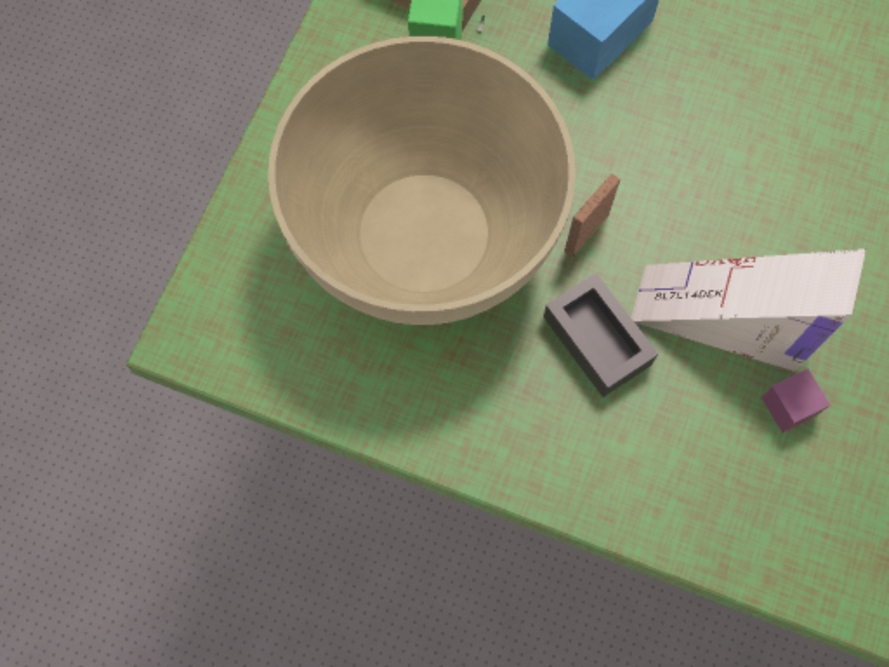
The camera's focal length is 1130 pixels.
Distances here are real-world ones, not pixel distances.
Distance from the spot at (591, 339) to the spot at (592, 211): 10.0 centimetres
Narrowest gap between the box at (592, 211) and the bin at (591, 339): 2.8 centimetres
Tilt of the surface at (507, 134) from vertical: 27 deg
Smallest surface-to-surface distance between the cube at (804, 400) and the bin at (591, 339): 8.6 centimetres
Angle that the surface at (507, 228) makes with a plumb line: 42 deg
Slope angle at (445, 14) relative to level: 1 deg
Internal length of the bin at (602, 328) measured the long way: 6.2 centimetres
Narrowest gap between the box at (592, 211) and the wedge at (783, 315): 4.9 centimetres
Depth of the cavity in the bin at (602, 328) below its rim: 1.9 centimetres
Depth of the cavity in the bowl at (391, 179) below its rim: 11.1 centimetres
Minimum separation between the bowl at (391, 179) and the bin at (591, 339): 3.4 centimetres
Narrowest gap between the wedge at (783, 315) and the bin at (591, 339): 0.8 centimetres
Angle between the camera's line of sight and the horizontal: 71 deg
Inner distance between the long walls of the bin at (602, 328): 3.0 centimetres
